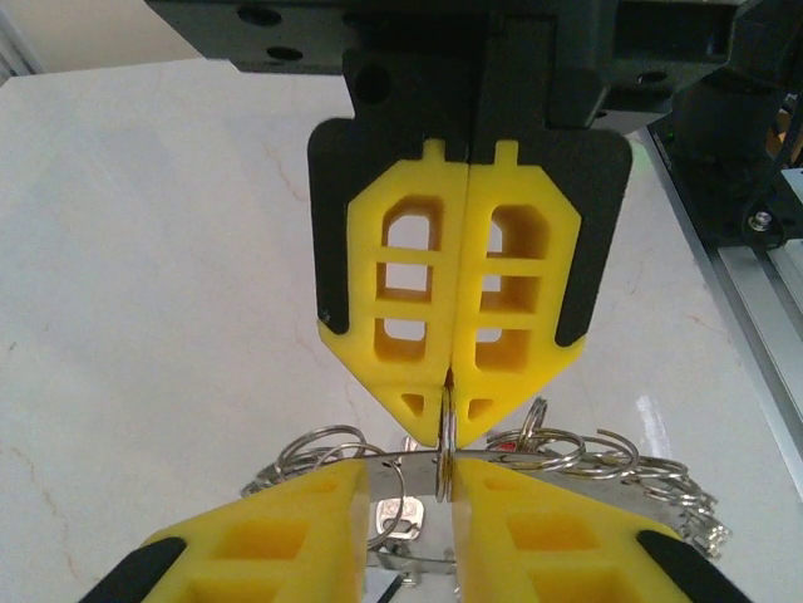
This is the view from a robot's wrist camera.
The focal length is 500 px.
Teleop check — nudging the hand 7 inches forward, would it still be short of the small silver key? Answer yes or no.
no
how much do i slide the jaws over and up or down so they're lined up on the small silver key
right: 0.1 inches; down: 5.3 inches
